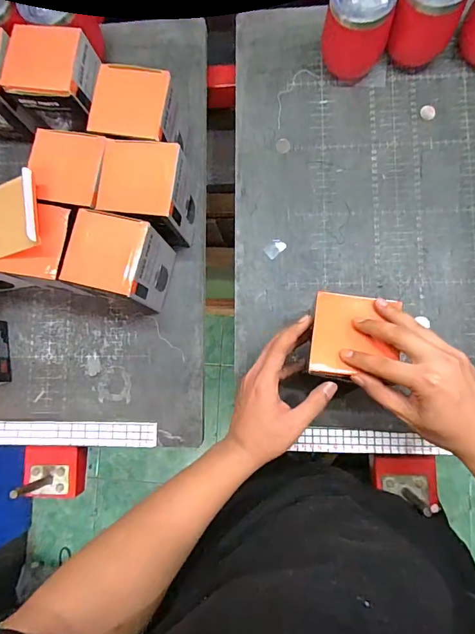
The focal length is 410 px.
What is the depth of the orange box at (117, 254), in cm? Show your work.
Endpoints: (68, 242), (171, 273)
True span ≈ 14.1 cm
Apparent span = √((171 - 68)² + (273 - 242)²) = 108 px
Depth = focal length × true span / apparent span = 410 × 14.1 / 108 = 53.5 cm
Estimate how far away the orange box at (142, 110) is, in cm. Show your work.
Endpoints: (88, 118), (185, 132)
True span ≈ 13.1 cm
Apparent span = √((185 - 88)² + (132 - 118)²) = 98 px
Depth = focal length × true span / apparent span = 410 × 13.1 / 98 = 54.8 cm
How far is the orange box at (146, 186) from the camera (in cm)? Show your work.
Endpoints: (173, 143), (173, 245)
True span ≈ 13.3 cm
Apparent span = 245 - 143 = 102 px
Depth = focal length × true span / apparent span = 410 × 13.3 / 102 = 53.5 cm
